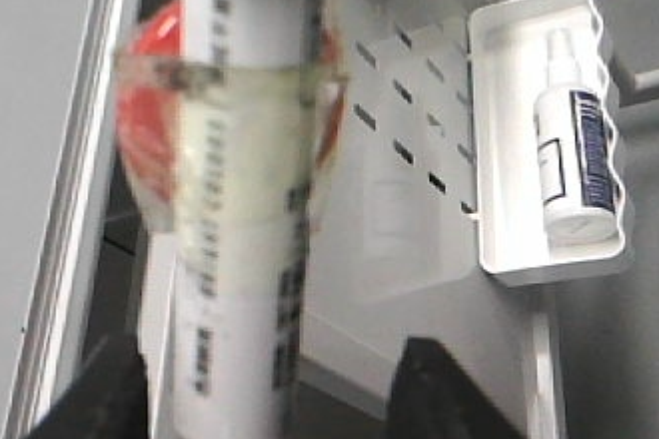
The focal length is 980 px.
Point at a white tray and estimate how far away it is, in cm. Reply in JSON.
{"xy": [506, 98], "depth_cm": 64.8}
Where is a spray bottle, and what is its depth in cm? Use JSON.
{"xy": [572, 142], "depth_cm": 58.9}
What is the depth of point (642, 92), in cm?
105.6
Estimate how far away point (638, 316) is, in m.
1.015
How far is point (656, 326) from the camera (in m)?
1.001
